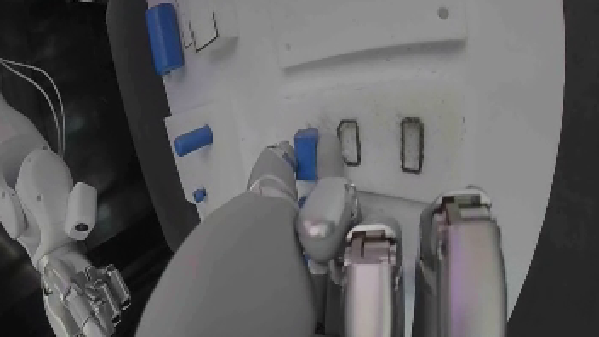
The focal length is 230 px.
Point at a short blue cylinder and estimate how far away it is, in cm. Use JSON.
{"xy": [162, 26], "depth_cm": 19.3}
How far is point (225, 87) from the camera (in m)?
0.196
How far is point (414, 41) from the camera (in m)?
0.089
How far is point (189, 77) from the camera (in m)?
0.228
